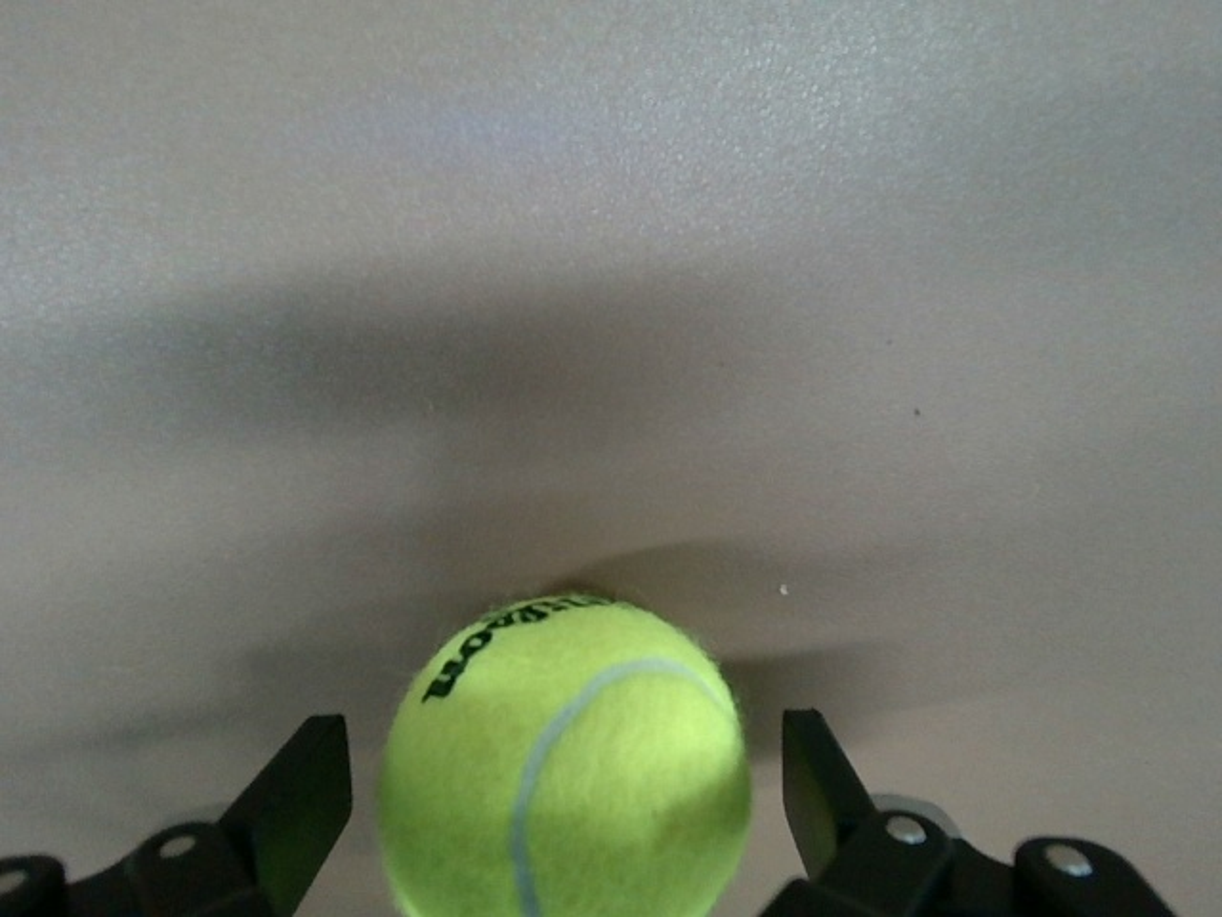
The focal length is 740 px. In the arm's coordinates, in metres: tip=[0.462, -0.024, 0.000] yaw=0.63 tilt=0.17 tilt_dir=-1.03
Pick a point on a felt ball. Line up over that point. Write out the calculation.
Felt ball: pixel (566, 757)
Spot straight below the gripper: (568, 718)
Gap right in the picture ~ 0.003 m
Gap up in the picture ~ 0.024 m (as if seen from straight overhead; perspective puts the point's pixel below the landing spot)
Picture right, in the arm's axes = (cos(yaw), sin(yaw)) = (cos(0.63), sin(0.63)) = (0.808, 0.589)
Picture up, in the arm's axes = (-sin(yaw), cos(yaw)) = (-0.589, 0.808)
Move = gap right * picture right + gap up * picture up = 0.003 * (0.808, 0.589) + 0.024 * (-0.589, 0.808) = (-0.012, 0.021) m
Goal = tip + move = (0.462, -0.024) + (-0.012, 0.021) = (0.450, -0.003) m
Distance to move = sqrt((-0.012)**2 + 0.021**2) = 0.024 m
Lined up already (within 0.02 m)? 0.024 >= 0.02, so no
